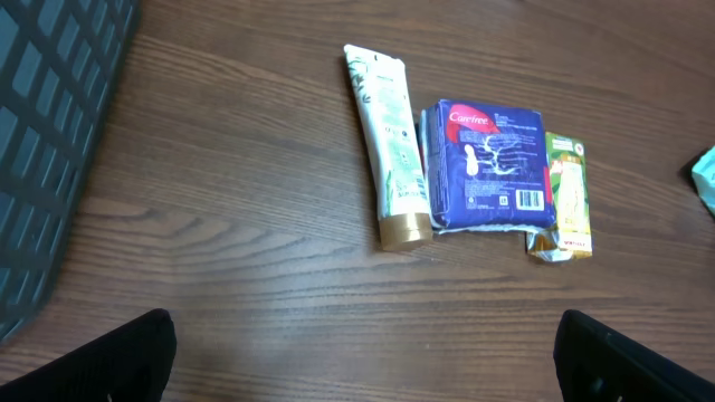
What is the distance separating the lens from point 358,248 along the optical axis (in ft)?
1.143

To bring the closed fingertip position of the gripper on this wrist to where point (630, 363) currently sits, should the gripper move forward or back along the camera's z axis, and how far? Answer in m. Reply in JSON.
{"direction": "back", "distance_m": 0.028}

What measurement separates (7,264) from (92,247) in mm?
84

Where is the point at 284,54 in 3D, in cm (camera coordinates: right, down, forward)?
(-7.8, -15.4, 37.6)

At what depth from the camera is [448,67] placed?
430 millimetres

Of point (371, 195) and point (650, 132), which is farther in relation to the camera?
point (650, 132)

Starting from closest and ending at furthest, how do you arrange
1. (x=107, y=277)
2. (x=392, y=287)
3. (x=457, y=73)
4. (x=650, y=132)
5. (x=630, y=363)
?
1. (x=630, y=363)
2. (x=107, y=277)
3. (x=392, y=287)
4. (x=457, y=73)
5. (x=650, y=132)

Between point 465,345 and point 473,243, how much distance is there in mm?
102

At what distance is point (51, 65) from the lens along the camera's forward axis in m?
0.209

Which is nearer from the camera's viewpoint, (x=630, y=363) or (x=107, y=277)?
(x=630, y=363)

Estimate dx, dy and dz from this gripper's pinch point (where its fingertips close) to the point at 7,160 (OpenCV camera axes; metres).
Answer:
(-0.181, -0.055, 0.091)

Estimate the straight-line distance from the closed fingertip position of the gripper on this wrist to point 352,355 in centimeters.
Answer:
25.2

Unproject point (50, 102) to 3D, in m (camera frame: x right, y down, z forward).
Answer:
(-0.185, -0.060, 0.215)

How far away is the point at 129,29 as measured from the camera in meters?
0.315

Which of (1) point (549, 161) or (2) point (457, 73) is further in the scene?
(2) point (457, 73)

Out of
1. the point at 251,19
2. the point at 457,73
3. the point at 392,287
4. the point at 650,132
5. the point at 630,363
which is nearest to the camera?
the point at 630,363

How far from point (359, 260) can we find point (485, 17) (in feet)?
1.172

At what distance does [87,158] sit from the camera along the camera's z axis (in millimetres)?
288

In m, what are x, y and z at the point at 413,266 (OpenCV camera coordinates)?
(0.054, 0.063, 0.359)

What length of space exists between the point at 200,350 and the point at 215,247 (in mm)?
84

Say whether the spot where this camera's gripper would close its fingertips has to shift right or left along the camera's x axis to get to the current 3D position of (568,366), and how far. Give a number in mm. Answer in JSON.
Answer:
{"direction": "right", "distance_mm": 50}

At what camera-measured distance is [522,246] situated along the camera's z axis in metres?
0.398

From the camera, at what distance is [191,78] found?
34.4 centimetres

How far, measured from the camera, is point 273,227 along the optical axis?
0.332 meters

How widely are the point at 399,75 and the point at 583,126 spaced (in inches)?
10.38

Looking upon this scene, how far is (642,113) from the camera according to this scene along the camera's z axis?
0.501 metres

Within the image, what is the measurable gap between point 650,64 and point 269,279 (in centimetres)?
61.6
